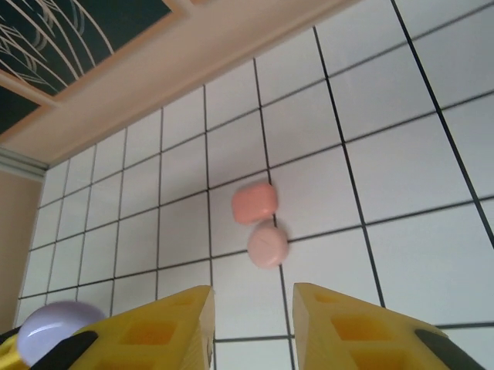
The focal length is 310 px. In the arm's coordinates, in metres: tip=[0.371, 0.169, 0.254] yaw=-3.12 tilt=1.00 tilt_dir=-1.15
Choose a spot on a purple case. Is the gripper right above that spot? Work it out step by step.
Purple case: pixel (54, 327)
Spot straight below the gripper: (390, 314)
Gap right in the picture ≈ -0.141 m
Gap up in the picture ≈ -0.007 m
Picture right, in the arm's axes = (cos(yaw), sin(yaw)) = (cos(-3.12), sin(-3.12)) = (-1.000, -0.022)
Picture up, in the arm's axes = (-sin(yaw), cos(yaw)) = (0.022, -1.000)
Move = gap right × picture right + gap up × picture up = -0.141 × (-1.000, -0.022) + (-0.007) × (0.022, -1.000) = (0.141, 0.010) m
Goal = tip + move = (0.371, 0.169) + (0.141, 0.010) = (0.512, 0.179) m
Length of the move = √(0.141² + 0.010²) = 0.141 m
Lined up (within 0.02 m)? 0.141 ≥ 0.02, so no
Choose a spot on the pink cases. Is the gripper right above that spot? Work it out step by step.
Pink cases: pixel (255, 202)
Spot straight below the gripper: (390, 314)
Gap right in the picture ≈ -0.124 m
Gap up in the picture ≈ 0.132 m
Picture right, in the arm's axes = (cos(yaw), sin(yaw)) = (cos(-3.12), sin(-3.12)) = (-1.000, -0.022)
Picture up, in the arm's axes = (-sin(yaw), cos(yaw)) = (0.022, -1.000)
Move = gap right × picture right + gap up × picture up = -0.124 × (-1.000, -0.022) + 0.132 × (0.022, -1.000) = (0.127, -0.129) m
Goal = tip + move = (0.371, 0.169) + (0.127, -0.129) = (0.498, 0.040) m
Length of the move = √(0.127² + (-0.129)²) = 0.181 m
Lined up (within 0.02 m)? 0.181 ≥ 0.02, so no
